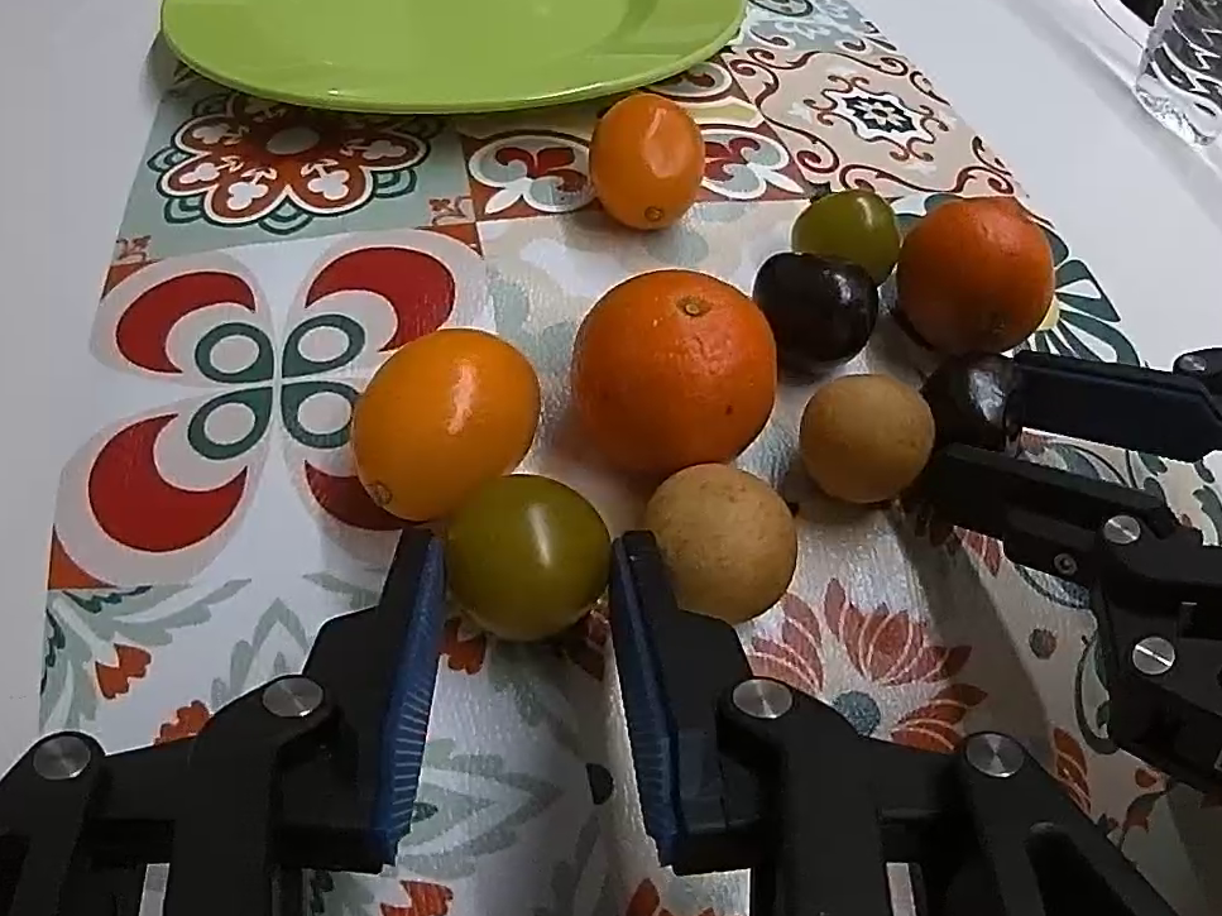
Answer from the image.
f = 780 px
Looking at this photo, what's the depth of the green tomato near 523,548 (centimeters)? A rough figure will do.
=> 12
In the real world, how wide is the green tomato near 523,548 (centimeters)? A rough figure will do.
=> 3
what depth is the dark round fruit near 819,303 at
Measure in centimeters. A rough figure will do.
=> 16
